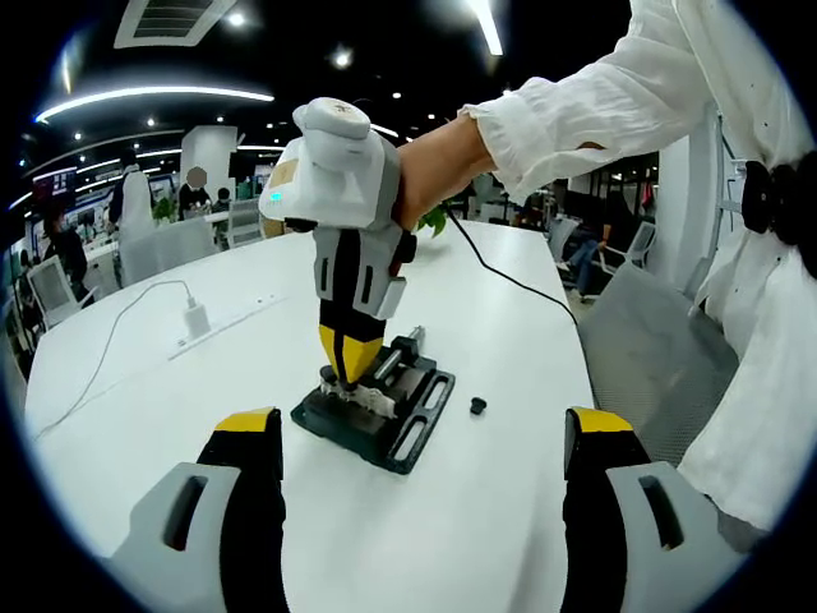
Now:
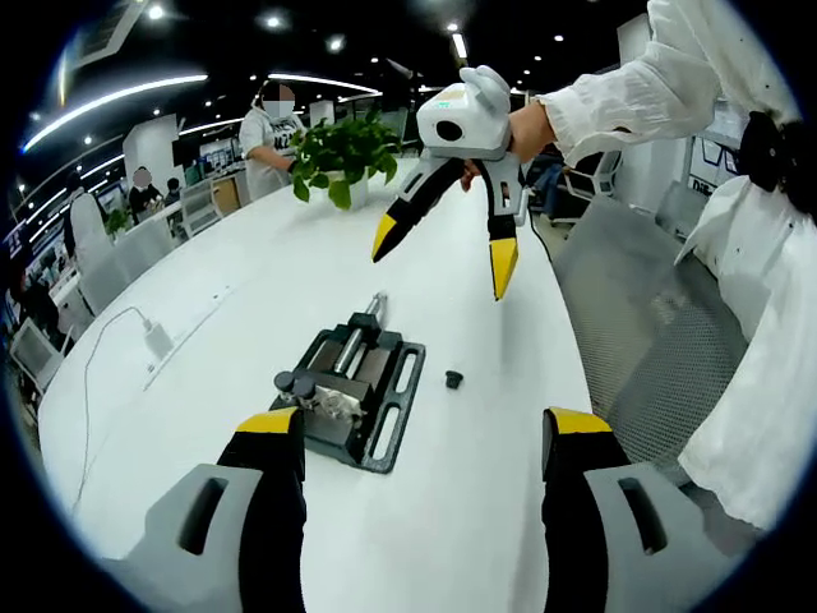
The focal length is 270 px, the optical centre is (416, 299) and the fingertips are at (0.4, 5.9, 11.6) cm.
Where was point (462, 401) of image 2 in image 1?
[484, 425]
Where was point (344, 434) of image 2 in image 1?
[374, 429]
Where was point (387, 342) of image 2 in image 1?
[423, 366]
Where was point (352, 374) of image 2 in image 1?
[390, 384]
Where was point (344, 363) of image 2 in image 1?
[383, 373]
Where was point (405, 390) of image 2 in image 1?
[433, 407]
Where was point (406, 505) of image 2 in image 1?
[419, 505]
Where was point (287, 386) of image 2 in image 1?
[331, 377]
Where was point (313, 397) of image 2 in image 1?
[353, 391]
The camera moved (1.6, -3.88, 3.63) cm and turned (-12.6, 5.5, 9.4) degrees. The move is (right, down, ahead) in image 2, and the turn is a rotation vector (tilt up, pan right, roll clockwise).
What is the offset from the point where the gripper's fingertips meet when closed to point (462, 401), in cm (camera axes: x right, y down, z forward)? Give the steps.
In image 1: (484, 425)
Lens distortion: too large to triangulate
Estimated depth ≈ 25.4 cm
Right of the camera ≈ 4.6 cm
Down from the camera ≈ 10.2 cm
From the fingertips = (right, down, depth) − fingertips = (4.6, 10.2, 25.4) − (0.4, 5.9, 11.6) = (4.2, 4.3, 13.8) cm
Is that point where the fingertips would close? no
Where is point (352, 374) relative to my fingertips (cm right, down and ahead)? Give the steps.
In image 1: (390, 384)
Lens distortion: small
Corrected for the turn = (390, 384) rotated by (12.6, -5.5, -9.4) degrees = (374, 328)
Parallax in y = 328 − 374 = -46 px
Pixels from centre = 328 − 299 = 29 px
Depth = (focal length × move down − pixels from centre × move ahead) ÷ parallax = (270 × (-3.88) − 29 × 3.63) ÷ (-46) = (-1047.6 − 105.27) ÷ (-46) = -1152.87 ÷ (-46) = 25.1 cm
Right of the camera ≈ -6.3 cm
Down from the camera ≈ 7.3 cm
From the fingertips = (right, down, depth) − fingertips = (-6.3, 7.3, 25.1) − (0.4, 5.9, 11.6) = (-6.7, 1.4, 13.5) cm
Is that point where the fingertips would close? no
